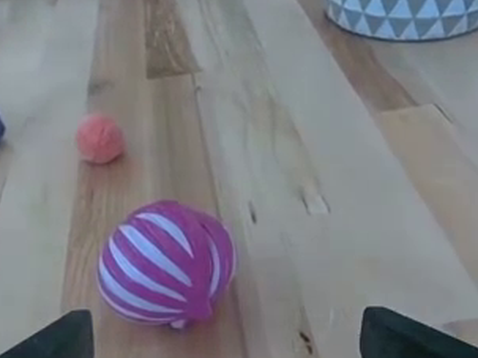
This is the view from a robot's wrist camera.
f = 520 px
Which way does the pink striped ball travel if it's shoved inward, toward the photo's middle, right or left?
right

Suppose a robot must pull the pink striped ball, not push it, so it ends up further off-centre in the image. Which side of the pink striped ball should the gripper hold, left or right?
left

